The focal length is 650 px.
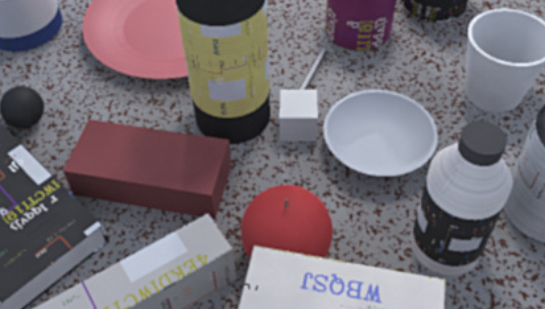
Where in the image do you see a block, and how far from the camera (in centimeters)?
(149, 168), 56.4 centimeters

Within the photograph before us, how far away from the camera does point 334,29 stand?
69.3cm

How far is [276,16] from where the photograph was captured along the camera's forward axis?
2.439ft

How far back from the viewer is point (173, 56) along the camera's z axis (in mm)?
700

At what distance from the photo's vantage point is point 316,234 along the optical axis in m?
0.50

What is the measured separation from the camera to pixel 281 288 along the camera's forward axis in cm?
44.6

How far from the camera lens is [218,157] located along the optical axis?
22.44 inches

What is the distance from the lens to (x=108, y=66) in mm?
673
